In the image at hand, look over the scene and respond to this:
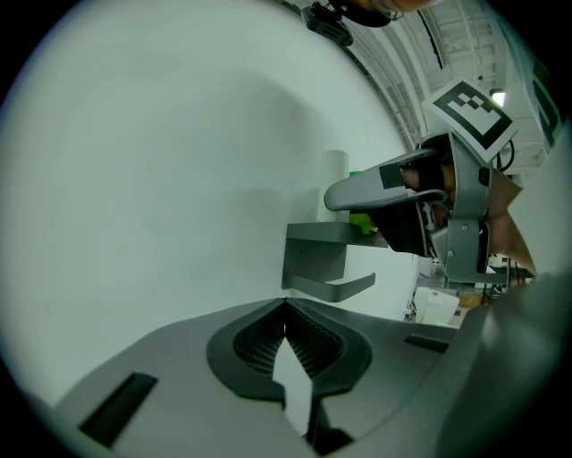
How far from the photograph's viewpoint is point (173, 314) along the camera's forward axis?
0.11m

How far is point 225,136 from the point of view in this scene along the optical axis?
5.44 inches

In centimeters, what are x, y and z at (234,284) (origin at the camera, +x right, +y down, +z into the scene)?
(-5.9, 6.6, 14.8)

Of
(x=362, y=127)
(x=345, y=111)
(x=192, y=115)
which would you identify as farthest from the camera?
(x=362, y=127)

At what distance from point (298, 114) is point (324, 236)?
232mm

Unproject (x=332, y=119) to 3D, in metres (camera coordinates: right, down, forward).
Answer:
(0.117, -0.269, 0.268)

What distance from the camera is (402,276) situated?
702 millimetres

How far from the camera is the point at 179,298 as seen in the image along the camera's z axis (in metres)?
0.11

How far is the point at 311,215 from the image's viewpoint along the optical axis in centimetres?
21.8

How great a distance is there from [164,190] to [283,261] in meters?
0.17

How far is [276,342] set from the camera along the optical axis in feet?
0.28

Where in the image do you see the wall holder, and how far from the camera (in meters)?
[315,255], 0.221 meters

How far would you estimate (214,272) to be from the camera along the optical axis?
135mm

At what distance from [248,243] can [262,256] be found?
0.03 m

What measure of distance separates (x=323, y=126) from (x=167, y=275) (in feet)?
1.19

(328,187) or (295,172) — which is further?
(295,172)

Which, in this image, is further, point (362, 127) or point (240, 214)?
point (362, 127)

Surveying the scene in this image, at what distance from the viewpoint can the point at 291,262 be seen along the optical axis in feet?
0.64
